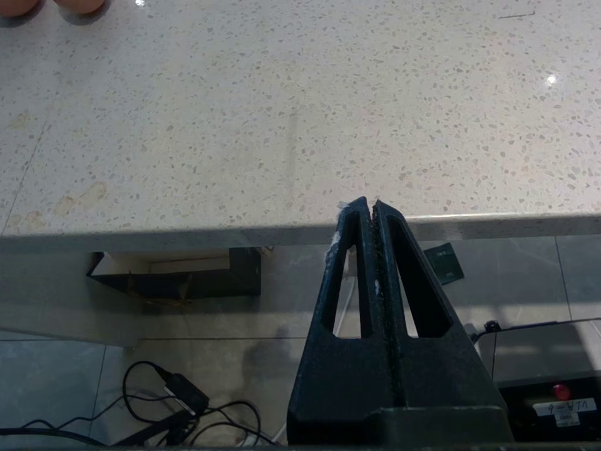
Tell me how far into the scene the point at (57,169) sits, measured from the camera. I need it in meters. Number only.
0.293
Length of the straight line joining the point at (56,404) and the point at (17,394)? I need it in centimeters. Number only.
12.2
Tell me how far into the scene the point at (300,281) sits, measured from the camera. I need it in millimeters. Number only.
1135
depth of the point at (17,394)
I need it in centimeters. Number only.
114.4
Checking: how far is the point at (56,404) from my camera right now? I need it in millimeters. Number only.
1115
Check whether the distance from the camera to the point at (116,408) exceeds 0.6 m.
yes
